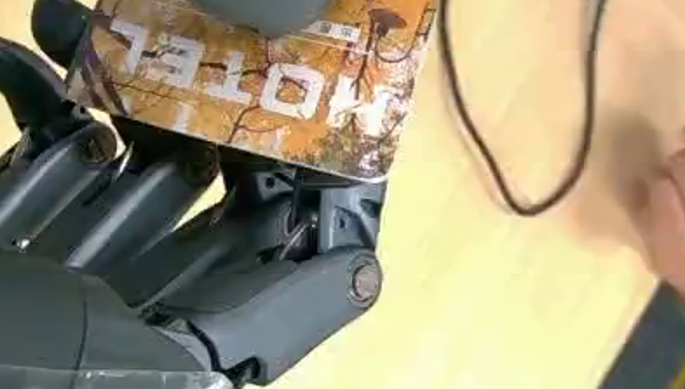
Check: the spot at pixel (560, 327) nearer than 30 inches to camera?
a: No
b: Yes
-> b
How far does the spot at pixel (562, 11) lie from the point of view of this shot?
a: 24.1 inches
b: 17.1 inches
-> b
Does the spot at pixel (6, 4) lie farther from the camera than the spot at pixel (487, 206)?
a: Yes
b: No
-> b
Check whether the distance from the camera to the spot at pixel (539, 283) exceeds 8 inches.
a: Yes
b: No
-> a
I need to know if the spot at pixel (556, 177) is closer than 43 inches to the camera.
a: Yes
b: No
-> a
